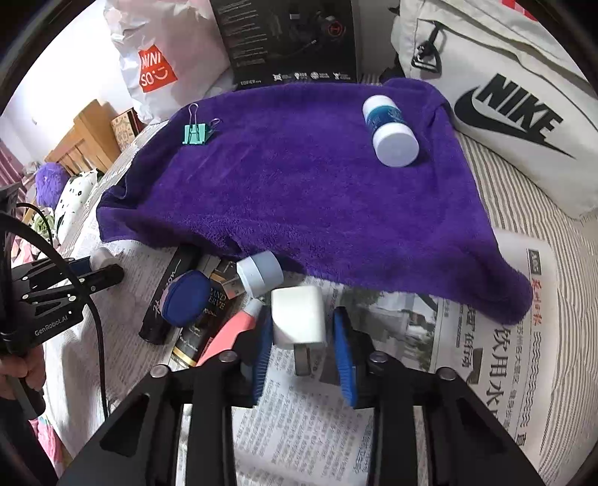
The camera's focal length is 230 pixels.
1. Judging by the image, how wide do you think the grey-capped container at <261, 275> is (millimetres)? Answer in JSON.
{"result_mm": 24}
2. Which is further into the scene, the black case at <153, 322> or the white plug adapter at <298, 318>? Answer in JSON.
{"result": "black case"}
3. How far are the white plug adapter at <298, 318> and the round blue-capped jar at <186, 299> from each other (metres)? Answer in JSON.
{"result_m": 0.065}
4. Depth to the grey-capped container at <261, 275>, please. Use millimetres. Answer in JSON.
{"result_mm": 124}
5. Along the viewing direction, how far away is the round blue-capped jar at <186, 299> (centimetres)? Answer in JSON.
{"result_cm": 11.6}
